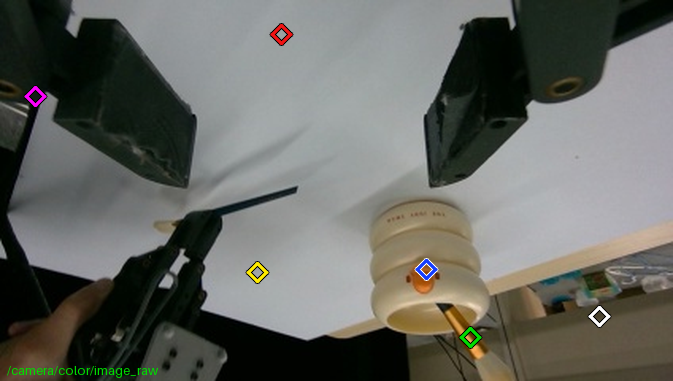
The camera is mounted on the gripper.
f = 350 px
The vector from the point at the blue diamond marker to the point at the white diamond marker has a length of 60 inches.
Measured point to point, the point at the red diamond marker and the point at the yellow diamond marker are 13 inches apart.
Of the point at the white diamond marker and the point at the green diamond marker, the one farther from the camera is the point at the white diamond marker.
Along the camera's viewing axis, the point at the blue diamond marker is 11 inches out.
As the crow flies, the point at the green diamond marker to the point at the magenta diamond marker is 13 inches.
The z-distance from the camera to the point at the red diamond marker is 8 inches.
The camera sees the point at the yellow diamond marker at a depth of 18 inches.
